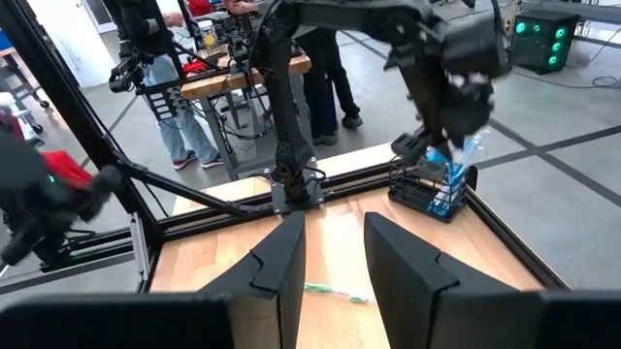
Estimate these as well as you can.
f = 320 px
**Tell me the depth offset from the spot at 69,240 to the spot at 555,79. Report lengths in feet. Roughly is fine. Use a full sentence.**
Relative to the spot at 69,240, the spot at 555,79 is further back by 7 ft.

**Tell me the depth offset from the spot at 221,79 to the spot at 358,57. Report lengths in feet. Roughly is fine. Use a full sentence.**
Relative to the spot at 221,79, the spot at 358,57 is further back by 8 ft.

**Tell me the depth offset from the spot at 560,256 to the spot at 525,50. Report lengths in feet. Roughly is fine. Use a full sentence.**
Relative to the spot at 560,256, the spot at 525,50 is further back by 5 ft.

**I need to know: is the spot at 249,211 over 2 ft from the camera? Answer yes or no.**
Yes.

**Tell me the distance between the spot at 555,79 and the spot at 560,256. Report lengths in feet. Roughly is fine. Use a full sentence.**
The distance separating the spot at 555,79 and the spot at 560,256 is roughly 7 ft.

